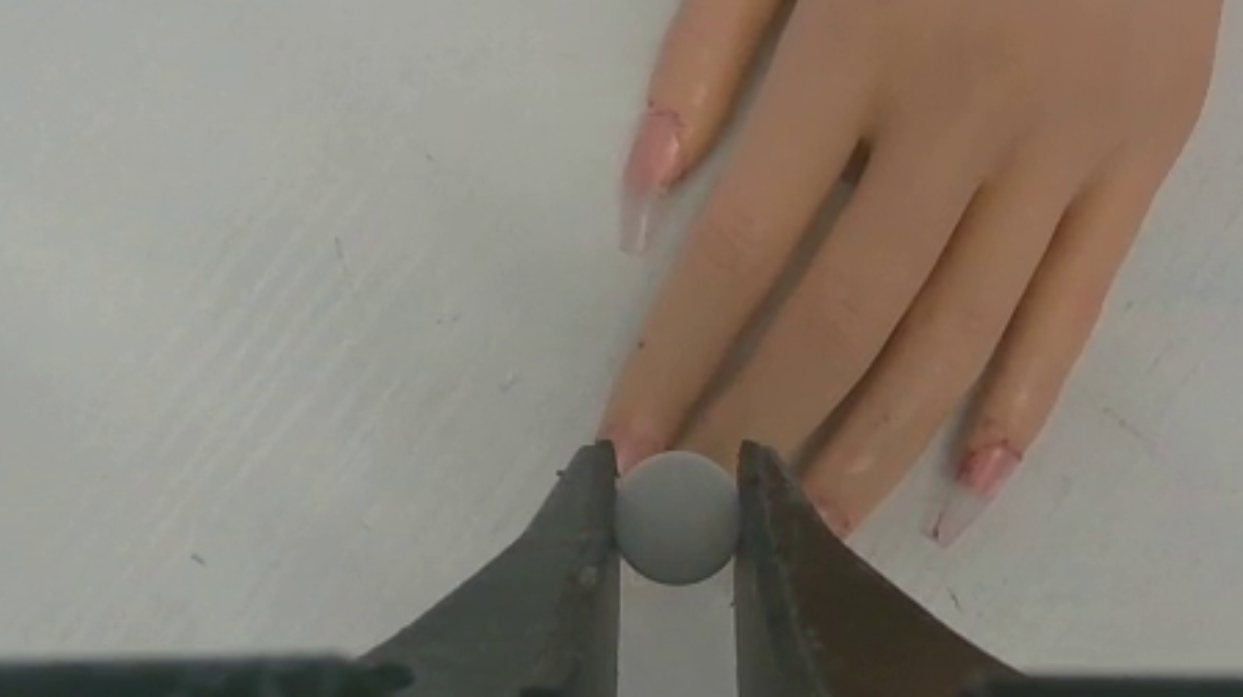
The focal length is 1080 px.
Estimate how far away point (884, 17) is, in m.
0.166
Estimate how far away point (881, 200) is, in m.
0.168
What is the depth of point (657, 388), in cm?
17.7
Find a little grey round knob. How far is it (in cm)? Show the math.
Location: (682, 521)
Opposite edges: (676, 452), (676, 584)
Size in pixels = 584 − 452 = 132 px
True size ≈ 1.5 cm
Distance from the camera = focal length × true size ÷ size in pixels = 1080 × 1.5 ÷ 132 = 12.3 cm
